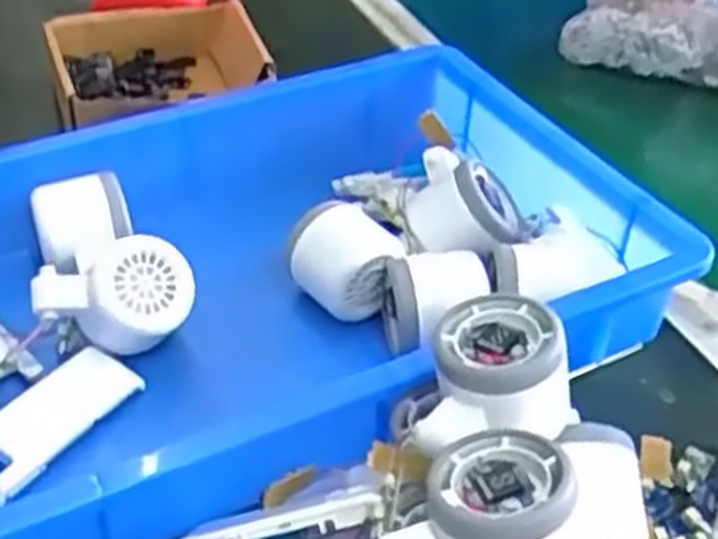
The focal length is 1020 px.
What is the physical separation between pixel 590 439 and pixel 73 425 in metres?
0.263

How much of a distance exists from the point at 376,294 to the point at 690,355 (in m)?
0.188

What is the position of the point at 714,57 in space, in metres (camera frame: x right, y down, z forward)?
(0.304, -0.182, 0.873)

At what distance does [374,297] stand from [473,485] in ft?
0.681

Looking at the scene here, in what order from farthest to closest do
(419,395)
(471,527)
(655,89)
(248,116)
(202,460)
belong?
(655,89) > (248,116) > (419,395) > (202,460) > (471,527)

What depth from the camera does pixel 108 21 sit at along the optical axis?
0.835 m

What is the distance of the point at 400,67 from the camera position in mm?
735

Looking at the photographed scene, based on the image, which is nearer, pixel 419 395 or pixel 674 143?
pixel 419 395

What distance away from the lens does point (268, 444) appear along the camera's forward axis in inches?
18.60

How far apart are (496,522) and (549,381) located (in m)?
0.083

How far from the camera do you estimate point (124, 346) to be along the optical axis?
22.41 inches

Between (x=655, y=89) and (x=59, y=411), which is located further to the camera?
(x=655, y=89)

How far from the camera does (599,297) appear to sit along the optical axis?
21.33 inches

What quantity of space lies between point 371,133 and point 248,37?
19.1 cm

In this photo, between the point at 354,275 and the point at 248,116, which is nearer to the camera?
the point at 354,275

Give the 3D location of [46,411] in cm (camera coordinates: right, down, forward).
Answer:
(-16.5, 7.5, 53.8)

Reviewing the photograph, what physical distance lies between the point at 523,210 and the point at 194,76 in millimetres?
337

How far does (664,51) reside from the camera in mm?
856

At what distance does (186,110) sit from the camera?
66.0 centimetres

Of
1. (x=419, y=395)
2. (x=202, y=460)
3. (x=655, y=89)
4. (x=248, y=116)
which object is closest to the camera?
(x=202, y=460)

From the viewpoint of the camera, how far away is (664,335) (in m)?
0.616

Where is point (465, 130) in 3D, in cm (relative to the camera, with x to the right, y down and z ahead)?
(7.7, -10.0, 73.5)

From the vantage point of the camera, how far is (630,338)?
612mm
